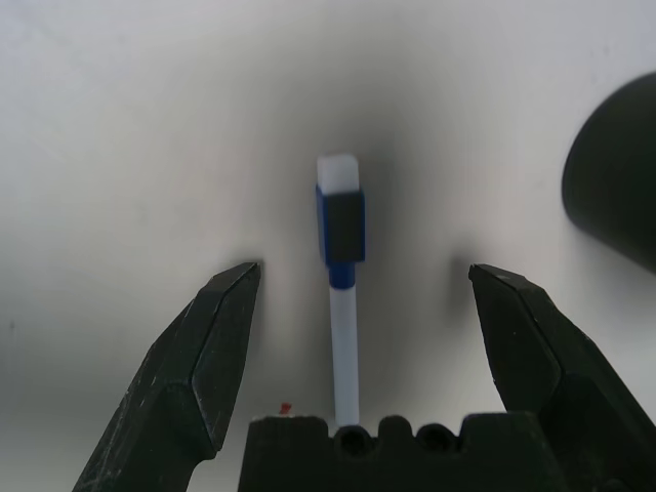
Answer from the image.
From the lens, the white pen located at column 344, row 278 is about 13.2 cm away.
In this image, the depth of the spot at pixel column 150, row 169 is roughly 10.9 cm.
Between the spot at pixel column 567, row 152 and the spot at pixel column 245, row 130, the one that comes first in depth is the spot at pixel column 245, row 130.
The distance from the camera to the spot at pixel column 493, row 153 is 13.0 cm.
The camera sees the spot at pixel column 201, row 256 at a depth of 12.3 cm.
